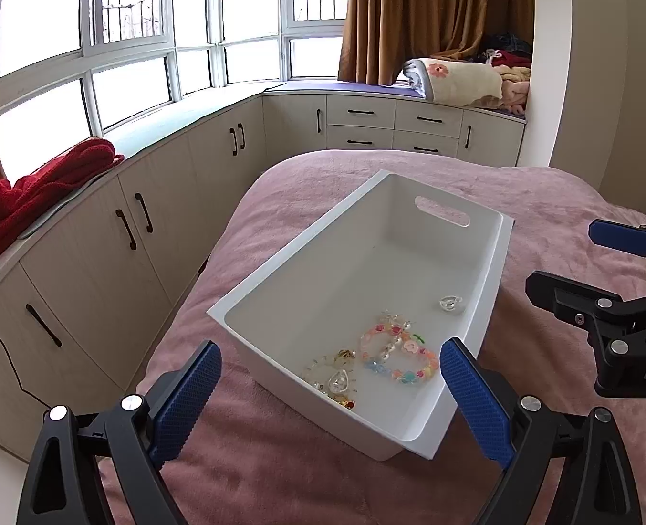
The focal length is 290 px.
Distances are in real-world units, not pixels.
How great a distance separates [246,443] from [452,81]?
60.61 inches

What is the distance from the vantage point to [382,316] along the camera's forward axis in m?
0.323

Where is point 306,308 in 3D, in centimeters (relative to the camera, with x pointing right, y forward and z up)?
(-1.7, 30.6, -4.8)

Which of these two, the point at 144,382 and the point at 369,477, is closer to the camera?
the point at 369,477

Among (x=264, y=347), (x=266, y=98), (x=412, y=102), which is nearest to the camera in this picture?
(x=264, y=347)

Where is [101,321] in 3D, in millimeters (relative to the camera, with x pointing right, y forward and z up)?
(-576, 590, -152)

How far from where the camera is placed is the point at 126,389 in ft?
2.203

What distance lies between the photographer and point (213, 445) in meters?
0.214

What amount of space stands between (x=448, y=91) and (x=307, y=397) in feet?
4.829

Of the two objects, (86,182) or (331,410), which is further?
(86,182)

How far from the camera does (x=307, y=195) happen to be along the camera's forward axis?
1.629 feet

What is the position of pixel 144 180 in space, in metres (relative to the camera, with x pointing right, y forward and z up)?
(-0.514, 0.707, 0.236)

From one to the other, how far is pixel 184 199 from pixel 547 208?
104.8 cm

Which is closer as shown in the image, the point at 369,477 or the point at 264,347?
the point at 369,477

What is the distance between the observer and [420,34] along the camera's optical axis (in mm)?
1372

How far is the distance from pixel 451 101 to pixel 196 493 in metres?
1.603

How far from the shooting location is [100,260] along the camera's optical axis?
0.582m

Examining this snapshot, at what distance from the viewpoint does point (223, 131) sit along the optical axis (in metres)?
1.089

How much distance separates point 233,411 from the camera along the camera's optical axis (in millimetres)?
238

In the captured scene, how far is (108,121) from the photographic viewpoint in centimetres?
106.8

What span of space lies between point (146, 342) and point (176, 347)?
63.1cm

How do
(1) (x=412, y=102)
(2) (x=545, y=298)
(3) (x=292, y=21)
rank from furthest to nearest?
(3) (x=292, y=21) > (1) (x=412, y=102) > (2) (x=545, y=298)

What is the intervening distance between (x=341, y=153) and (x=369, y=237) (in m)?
0.303
